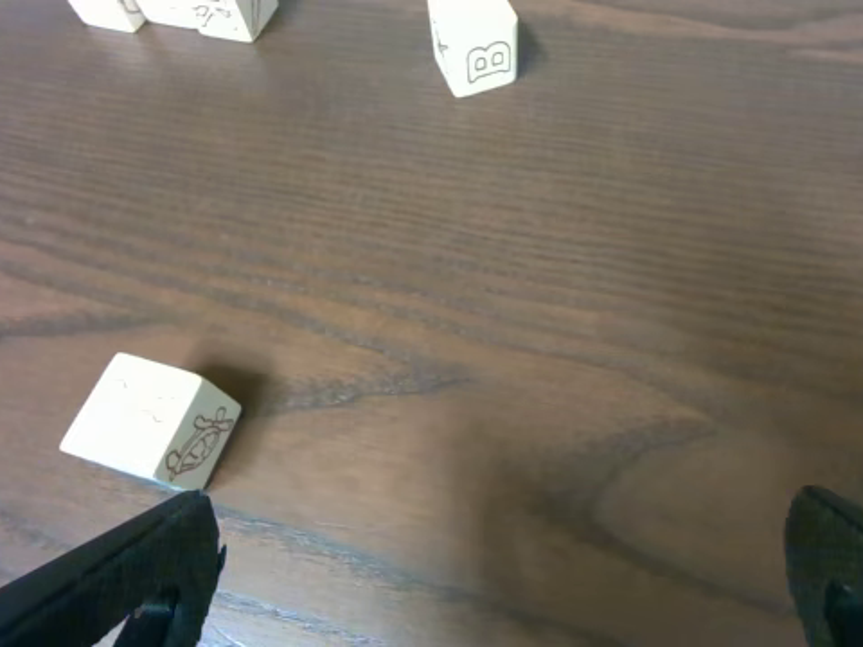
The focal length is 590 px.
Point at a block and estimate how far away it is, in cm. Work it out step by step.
Pixel: (151, 425)
Edge pixels: (135, 473), (170, 368)
Apparent span = sqrt((170 - 135)**2 + (473 - 368)**2) = 111 px
Actual span ~ 3.0 cm
Distance = focal length * actual span / apparent span = 590 * 3.0 / 111 = 15.9 cm
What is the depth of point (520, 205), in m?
0.227
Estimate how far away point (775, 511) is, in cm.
17.4
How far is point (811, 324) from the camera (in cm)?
20.1
